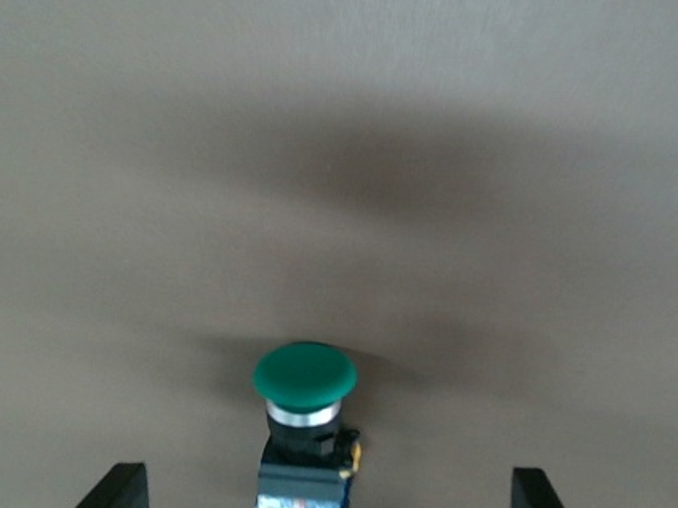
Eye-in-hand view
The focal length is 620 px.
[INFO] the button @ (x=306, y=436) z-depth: 23.2 centimeters
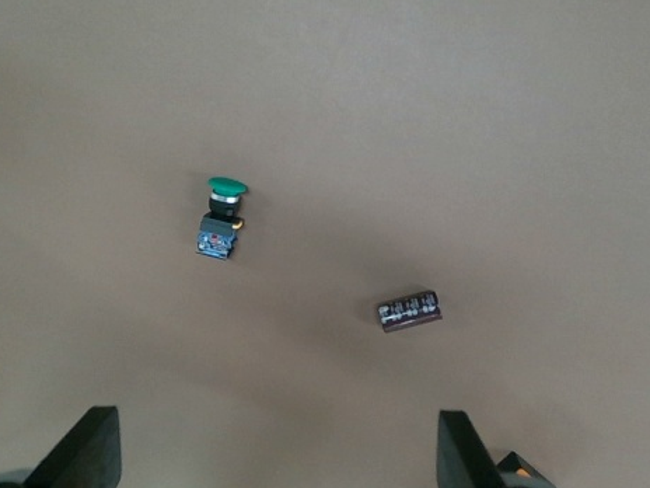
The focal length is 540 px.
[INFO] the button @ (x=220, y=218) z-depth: 54.6 centimeters
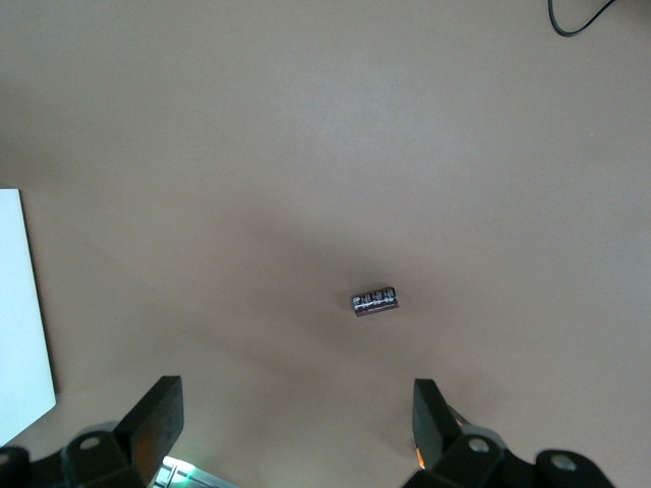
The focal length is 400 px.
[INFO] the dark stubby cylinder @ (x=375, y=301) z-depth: 55.2 centimeters
